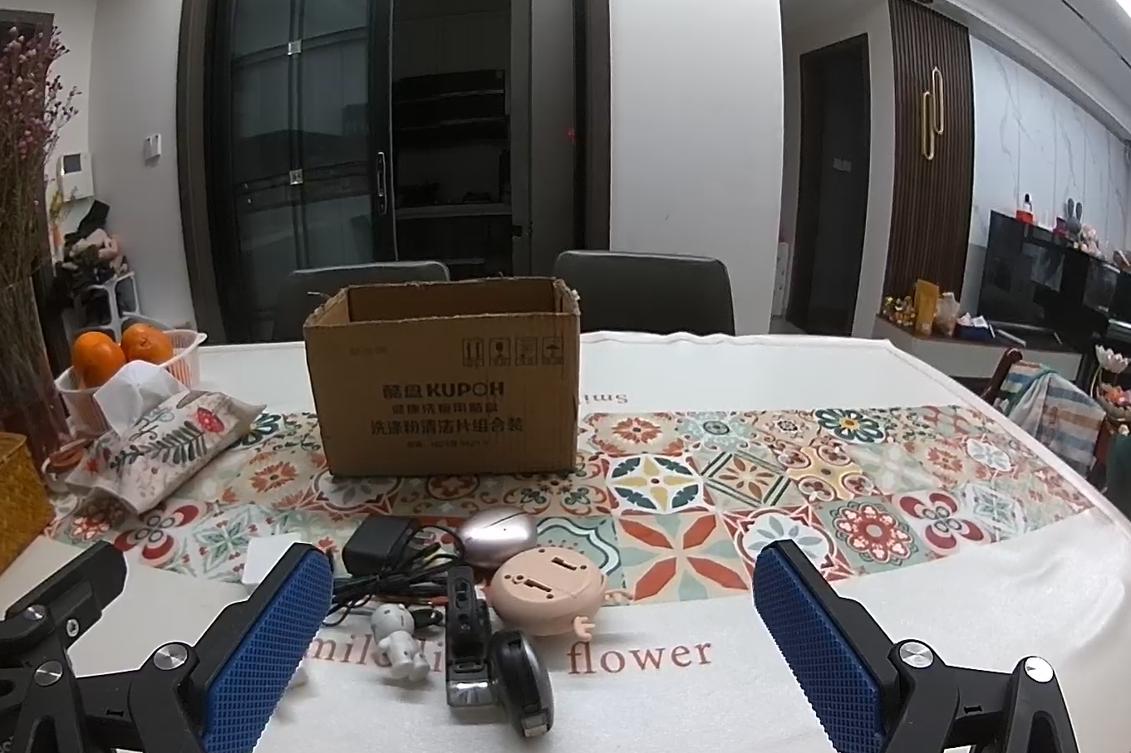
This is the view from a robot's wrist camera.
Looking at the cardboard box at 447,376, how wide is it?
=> 22.4 cm
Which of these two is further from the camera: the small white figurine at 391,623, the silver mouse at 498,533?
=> the silver mouse
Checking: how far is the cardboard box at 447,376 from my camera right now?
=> 41.0 cm
